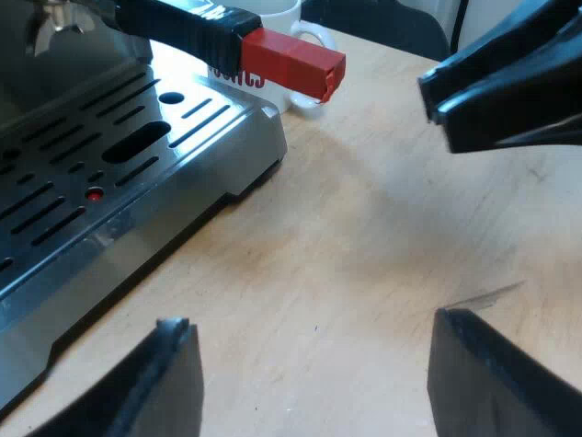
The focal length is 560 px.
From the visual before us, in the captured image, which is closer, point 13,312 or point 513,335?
point 13,312

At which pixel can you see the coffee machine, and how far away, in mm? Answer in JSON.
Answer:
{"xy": [51, 109], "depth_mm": 389}

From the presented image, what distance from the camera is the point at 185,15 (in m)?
0.267

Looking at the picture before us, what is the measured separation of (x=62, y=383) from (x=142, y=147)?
16.0 centimetres

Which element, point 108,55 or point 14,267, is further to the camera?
point 108,55

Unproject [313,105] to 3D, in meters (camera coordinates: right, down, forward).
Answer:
(0.021, -0.101, 0.503)

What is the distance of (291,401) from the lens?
29.6 cm

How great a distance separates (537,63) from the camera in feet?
0.678

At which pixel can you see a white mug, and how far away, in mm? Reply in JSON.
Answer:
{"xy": [281, 21], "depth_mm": 453}

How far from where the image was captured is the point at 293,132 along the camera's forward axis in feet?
1.626

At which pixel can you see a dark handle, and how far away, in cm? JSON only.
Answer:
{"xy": [180, 26], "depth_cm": 27.1}

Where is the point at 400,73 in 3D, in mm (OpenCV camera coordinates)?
(116, -153, 594)

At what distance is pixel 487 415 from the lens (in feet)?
0.290

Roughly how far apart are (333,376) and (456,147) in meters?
0.149

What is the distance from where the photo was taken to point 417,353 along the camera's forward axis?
1.066 feet

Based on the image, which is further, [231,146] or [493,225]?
[493,225]

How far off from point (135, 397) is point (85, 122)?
0.331 m

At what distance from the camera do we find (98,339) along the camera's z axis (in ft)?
1.043

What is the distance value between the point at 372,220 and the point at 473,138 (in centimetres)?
19.2

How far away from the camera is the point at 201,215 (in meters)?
0.375
